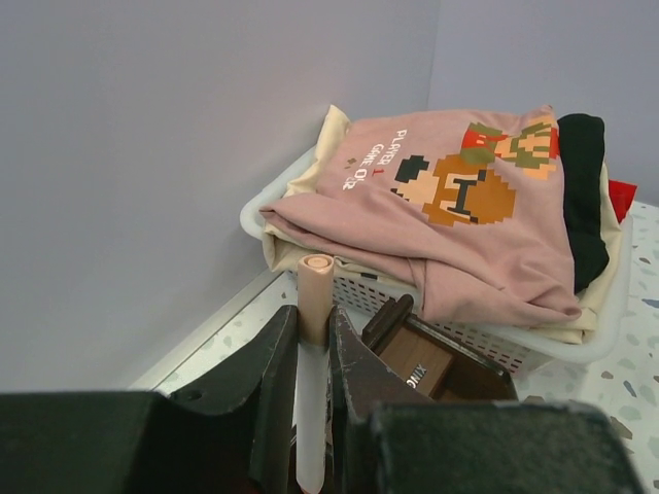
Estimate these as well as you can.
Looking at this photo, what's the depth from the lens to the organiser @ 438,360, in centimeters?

The organiser @ 438,360 sits about 25.2 centimeters away.

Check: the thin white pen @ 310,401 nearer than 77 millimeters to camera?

Nope.

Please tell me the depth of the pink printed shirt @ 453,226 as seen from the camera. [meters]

It's roughly 0.334 meters from the lens.

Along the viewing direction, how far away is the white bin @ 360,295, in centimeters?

Looks like 39.0 centimeters.

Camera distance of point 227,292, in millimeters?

Approximately 467 millimeters.

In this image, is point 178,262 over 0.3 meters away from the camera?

Yep.

